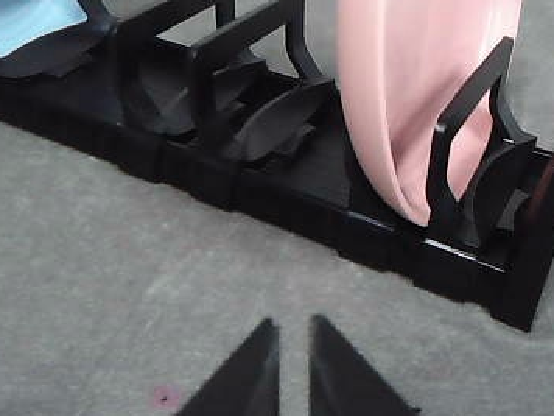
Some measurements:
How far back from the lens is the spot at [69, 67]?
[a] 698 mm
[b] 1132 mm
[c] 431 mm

c

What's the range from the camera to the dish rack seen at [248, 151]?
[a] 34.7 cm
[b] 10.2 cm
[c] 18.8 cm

a

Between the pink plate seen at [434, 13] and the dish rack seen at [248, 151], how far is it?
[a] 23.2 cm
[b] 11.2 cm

b

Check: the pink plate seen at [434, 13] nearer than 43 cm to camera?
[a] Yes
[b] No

a

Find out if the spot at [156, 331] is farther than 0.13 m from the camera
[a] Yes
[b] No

a

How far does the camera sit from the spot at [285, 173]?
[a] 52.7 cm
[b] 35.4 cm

b

